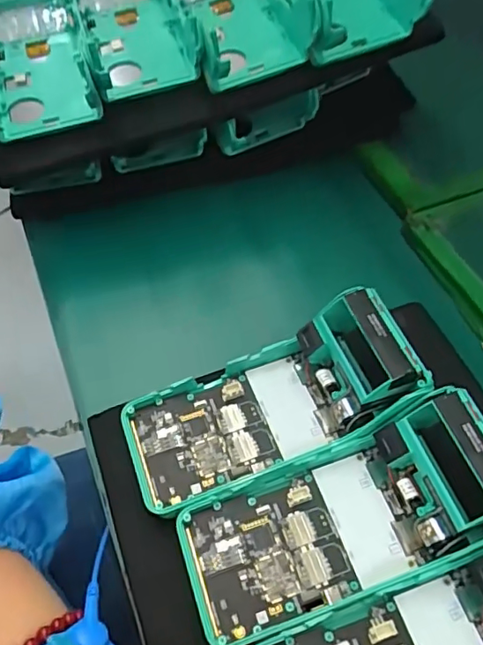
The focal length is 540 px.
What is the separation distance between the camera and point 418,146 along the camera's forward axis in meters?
0.807

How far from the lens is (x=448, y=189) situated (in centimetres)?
45.8

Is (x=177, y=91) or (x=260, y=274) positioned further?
(x=260, y=274)

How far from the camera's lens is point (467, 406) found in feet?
0.911

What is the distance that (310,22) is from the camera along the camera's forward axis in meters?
0.370

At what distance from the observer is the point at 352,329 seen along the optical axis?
354 mm

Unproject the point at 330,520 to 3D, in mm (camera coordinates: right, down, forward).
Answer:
(49, 109, 296)

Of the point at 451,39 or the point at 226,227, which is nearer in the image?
the point at 226,227

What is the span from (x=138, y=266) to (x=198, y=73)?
178 millimetres

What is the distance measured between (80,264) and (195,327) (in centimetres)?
12.8

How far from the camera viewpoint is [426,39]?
0.412 metres

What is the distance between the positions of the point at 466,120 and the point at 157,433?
0.699 meters

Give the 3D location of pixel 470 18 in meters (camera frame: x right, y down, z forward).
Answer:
(0.290, -0.386, 0.683)

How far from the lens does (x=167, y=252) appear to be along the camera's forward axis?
0.508m

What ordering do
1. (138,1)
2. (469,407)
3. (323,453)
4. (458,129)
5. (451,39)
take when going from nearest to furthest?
(469,407) < (323,453) < (138,1) < (451,39) < (458,129)

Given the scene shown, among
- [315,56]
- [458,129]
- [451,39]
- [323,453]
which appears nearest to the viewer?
[323,453]

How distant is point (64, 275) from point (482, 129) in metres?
0.647

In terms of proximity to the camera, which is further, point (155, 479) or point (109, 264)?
point (109, 264)

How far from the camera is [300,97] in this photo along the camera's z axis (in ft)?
1.419

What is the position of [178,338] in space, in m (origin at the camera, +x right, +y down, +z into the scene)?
(-0.064, 0.016, 0.542)

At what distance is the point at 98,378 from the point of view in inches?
20.89

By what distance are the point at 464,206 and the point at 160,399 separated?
0.294 m

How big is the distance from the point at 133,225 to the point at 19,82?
142 millimetres
